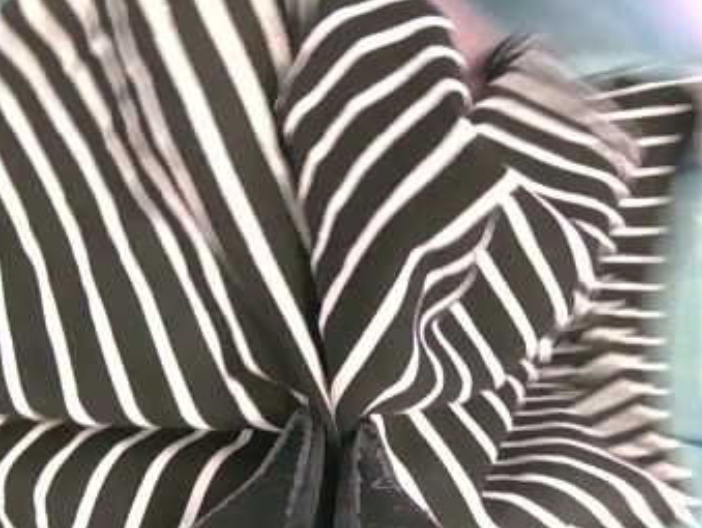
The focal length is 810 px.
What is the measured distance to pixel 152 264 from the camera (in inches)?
6.37

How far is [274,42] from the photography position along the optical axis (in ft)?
0.516

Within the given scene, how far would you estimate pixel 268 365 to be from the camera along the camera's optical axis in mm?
155

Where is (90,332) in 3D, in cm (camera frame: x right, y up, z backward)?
(-5.3, -1.4, -16.4)

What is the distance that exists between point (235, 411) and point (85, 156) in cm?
6.0

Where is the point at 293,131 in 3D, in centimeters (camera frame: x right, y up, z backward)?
(-1.1, 2.4, -15.2)

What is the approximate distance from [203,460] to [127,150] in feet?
0.207

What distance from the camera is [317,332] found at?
15.1 cm

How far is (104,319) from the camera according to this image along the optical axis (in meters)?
0.164

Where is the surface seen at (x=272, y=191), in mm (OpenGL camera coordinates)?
(-15, 13, -154)

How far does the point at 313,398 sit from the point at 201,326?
0.091 ft

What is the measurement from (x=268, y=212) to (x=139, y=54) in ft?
0.129

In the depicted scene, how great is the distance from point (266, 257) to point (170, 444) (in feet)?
0.142

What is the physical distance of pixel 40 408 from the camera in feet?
0.550

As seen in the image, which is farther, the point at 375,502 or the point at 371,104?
the point at 371,104

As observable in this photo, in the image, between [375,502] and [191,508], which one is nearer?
[375,502]

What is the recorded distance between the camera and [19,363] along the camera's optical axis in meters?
0.167

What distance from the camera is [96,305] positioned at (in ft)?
0.539

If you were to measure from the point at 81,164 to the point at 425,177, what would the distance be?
0.070 m

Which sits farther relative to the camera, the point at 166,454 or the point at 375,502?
the point at 166,454

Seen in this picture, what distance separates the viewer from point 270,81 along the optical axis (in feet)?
0.514
